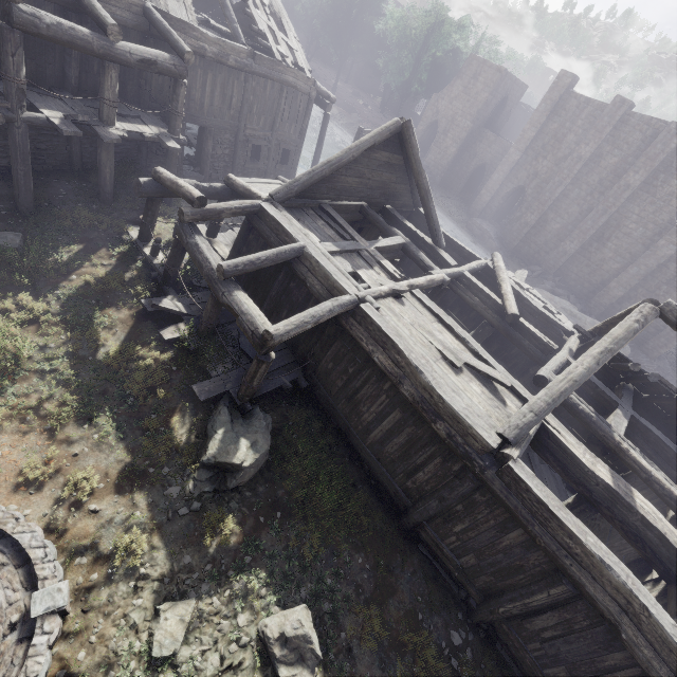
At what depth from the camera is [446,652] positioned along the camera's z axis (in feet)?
23.7

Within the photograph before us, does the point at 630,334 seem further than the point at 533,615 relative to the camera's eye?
Yes

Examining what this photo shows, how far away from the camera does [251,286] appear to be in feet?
37.1

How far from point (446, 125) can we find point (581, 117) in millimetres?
12140

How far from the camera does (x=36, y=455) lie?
256 inches

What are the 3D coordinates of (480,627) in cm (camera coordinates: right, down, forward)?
(334, 680, 796)

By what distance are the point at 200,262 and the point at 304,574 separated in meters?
7.61

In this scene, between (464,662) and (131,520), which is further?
(464,662)

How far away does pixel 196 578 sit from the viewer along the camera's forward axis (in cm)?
639

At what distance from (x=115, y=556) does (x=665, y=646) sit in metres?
9.48

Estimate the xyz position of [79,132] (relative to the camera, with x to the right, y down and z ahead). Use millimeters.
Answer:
(-7312, -5817, 9570)

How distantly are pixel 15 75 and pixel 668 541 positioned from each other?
61.0 ft

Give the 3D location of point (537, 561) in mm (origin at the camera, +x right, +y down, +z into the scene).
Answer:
(3949, 4409, 6703)

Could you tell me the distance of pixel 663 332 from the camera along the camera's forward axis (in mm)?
25609

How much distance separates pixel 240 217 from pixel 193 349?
37.2 ft

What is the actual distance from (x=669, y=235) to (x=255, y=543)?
33.1 m

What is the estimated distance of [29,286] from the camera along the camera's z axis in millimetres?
9000

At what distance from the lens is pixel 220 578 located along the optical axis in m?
6.56

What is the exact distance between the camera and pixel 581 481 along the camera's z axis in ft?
26.4

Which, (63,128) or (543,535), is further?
(63,128)

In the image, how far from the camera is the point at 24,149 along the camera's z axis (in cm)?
946

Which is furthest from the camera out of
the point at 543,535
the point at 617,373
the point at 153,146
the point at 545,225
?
the point at 545,225

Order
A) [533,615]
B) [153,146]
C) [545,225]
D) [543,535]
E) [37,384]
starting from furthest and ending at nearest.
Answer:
[545,225]
[153,146]
[37,384]
[533,615]
[543,535]
